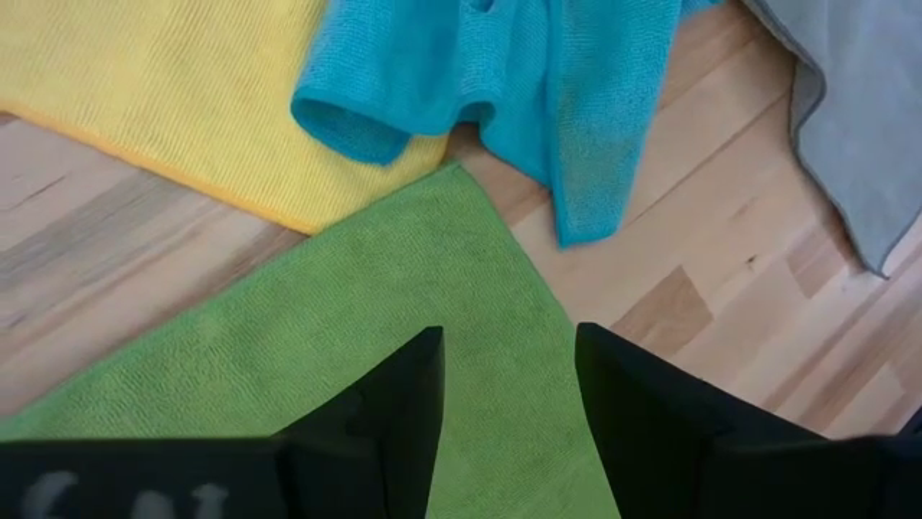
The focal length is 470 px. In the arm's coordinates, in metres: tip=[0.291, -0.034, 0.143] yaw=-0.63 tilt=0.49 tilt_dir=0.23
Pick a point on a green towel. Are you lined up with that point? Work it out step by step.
Green towel: at (421, 264)
Where the gripper would land: (395, 304)
Gap right in the image ≈ 0.014 m
Gap up in the image ≈ 0.021 m
Image right, in the arm's axes = (cos(yaw), sin(yaw)) = (cos(-0.63), sin(-0.63)) = (0.808, -0.589)
Image up, in the arm's axes = (-sin(yaw), cos(yaw)) = (0.589, 0.808)
Move = gap right * image right + gap up * image up = 0.014 * (0.808, -0.589) + 0.021 * (0.589, 0.808) = (0.024, 0.009) m
New position = tip + move = (0.291, -0.034) + (0.024, 0.009) = (0.315, -0.025) m
Distance to move = sqrt(0.024^2 + 0.009^2) = 0.026 m
Lined up (within 0.02 m)? 0.026 >= 0.02, so no
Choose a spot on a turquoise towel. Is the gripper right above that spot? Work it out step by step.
Turquoise towel: at (542, 69)
Where the gripper would land: (395, 304)
Gap right in the image ≈ 0.076 m
Gap up in the image ≈ 0.126 m
Image right, in the arm's axes = (cos(yaw), sin(yaw)) = (cos(-0.63), sin(-0.63)) = (0.808, -0.589)
Image up, in the arm's axes = (-sin(yaw), cos(yaw)) = (0.589, 0.808)
Move = gap right * image right + gap up * image up = 0.076 * (0.808, -0.589) + 0.126 * (0.589, 0.808) = (0.136, 0.057) m
New position = tip + move = (0.291, -0.034) + (0.136, 0.057) = (0.427, 0.023) m
Distance to move = sqrt(0.136^2 + 0.057^2) = 0.147 m
Lined up (within 0.02 m)? 0.147 >= 0.02, so no
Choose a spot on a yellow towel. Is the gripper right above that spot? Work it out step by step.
Yellow towel: at (159, 78)
Where the gripper would land: (395, 304)
Gap right in the image ≈ -0.112 m
Gap up in the image ≈ 0.109 m
Image right, in the arm's axes = (cos(yaw), sin(yaw)) = (cos(-0.63), sin(-0.63)) = (0.808, -0.589)
Image up, in the arm's axes = (-sin(yaw), cos(yaw)) = (0.589, 0.808)
Move = gap right * image right + gap up * image up = -0.112 * (0.808, -0.589) + 0.109 * (0.589, 0.808) = (-0.026, 0.154) m
New position = tip + move = (0.291, -0.034) + (-0.026, 0.154) = (0.265, 0.120) m
Distance to move = sqrt((-0.026)^2 + 0.154^2) = 0.156 m
Lined up (within 0.02 m)? 0.156 >= 0.02, so no
